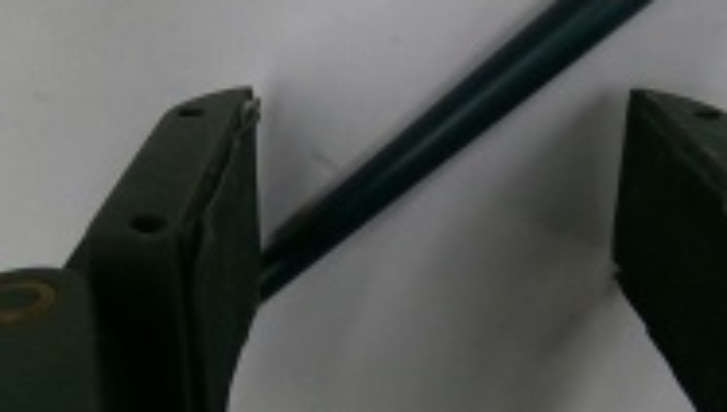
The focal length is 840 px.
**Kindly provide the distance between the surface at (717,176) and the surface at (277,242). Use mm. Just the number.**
56

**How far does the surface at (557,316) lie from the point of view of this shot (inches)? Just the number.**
4.4

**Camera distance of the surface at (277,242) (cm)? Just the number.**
11.1

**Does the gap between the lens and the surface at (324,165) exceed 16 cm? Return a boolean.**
false

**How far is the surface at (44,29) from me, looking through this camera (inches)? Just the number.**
4.1

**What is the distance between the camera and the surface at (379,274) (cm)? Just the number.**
11.1

